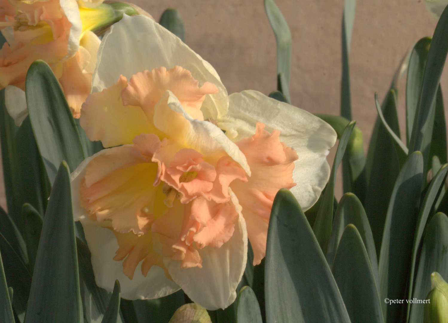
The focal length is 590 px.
The span of the peach colored petal segment @ (262, 183) along its longest direction is 1.8 in.
The real width of the peach colored petal segment @ (262, 183) is roughly 0.8 in.
